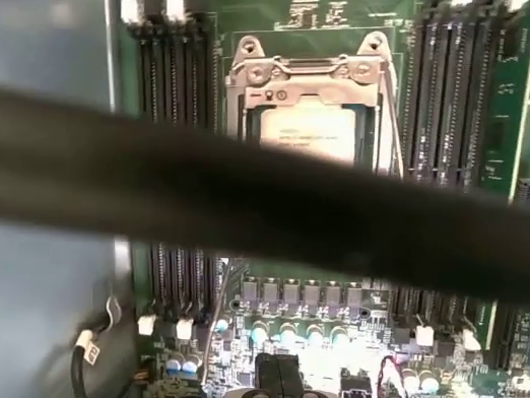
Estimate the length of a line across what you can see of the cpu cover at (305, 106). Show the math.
Real span ≈ 7.6 cm
Opposite edges: (227, 110), (394, 103)
Span in the image = √((394 - 227)² + (110 - 103)²) = 167 px
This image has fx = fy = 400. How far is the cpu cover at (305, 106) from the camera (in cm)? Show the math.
Distance from the camera = focal length · real span / span in the image = 400 · 7.6 / 167 = 18.2 cm
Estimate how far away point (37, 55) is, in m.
0.14
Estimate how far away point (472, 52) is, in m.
0.17
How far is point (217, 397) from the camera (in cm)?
22.6
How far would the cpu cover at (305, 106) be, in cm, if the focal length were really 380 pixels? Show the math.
Distance from the camera = focal length · real span / span in the image = 380 · 7.6 / 167 = 17.3 cm
